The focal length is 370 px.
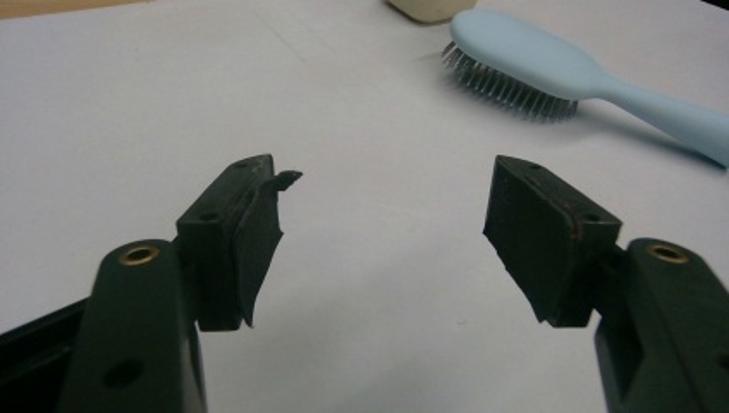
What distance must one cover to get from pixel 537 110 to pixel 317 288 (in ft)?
0.73

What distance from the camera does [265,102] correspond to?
264 millimetres

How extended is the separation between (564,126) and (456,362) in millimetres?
206

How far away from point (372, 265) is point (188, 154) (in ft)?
0.43

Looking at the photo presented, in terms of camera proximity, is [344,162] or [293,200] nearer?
[293,200]

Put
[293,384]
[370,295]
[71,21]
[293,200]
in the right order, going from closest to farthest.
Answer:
1. [293,384]
2. [370,295]
3. [293,200]
4. [71,21]

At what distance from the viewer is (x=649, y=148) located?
0.27m

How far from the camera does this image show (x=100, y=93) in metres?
0.25

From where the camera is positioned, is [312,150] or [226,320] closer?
[226,320]

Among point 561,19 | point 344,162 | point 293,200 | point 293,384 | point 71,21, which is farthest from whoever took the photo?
point 561,19

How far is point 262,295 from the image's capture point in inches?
6.76

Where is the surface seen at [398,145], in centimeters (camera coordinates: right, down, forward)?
(2.2, -4.1, 24.7)

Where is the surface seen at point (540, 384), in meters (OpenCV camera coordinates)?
(0.075, 0.076, 0.158)

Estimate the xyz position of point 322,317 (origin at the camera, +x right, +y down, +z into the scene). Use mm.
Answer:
(-19, 50, 168)

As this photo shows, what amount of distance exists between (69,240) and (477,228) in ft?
0.68

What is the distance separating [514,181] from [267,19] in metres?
0.32

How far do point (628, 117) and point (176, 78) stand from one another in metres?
0.35

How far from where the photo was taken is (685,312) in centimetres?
5.8

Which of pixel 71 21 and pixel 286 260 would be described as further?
pixel 71 21

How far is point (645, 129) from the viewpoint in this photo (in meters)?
0.29

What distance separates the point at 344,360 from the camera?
157 millimetres

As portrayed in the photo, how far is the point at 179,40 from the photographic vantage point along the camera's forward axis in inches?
12.08

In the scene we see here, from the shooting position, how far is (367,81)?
292 millimetres
